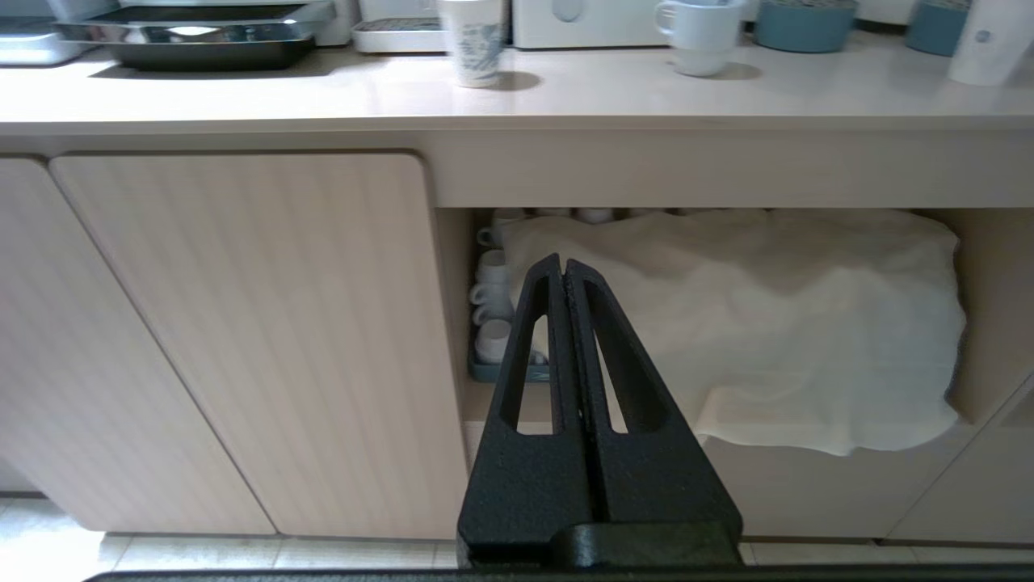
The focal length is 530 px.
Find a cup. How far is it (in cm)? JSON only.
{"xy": [464, 25], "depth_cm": 54.5}
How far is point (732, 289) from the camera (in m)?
0.784
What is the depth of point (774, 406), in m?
0.817
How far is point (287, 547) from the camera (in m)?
1.075
